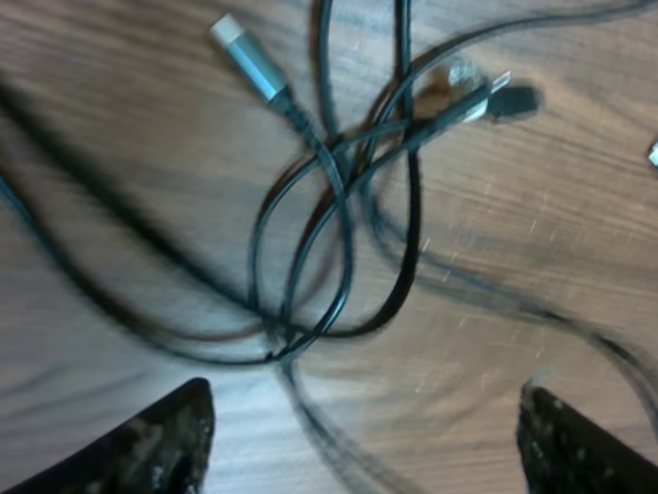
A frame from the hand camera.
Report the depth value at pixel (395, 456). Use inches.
9.6 in
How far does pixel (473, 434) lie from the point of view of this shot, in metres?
0.248 m
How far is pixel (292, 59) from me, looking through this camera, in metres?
0.161 m
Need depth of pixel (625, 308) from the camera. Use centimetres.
23.0 cm
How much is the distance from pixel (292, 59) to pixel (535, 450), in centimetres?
14.2 cm
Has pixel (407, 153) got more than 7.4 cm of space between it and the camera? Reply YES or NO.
YES
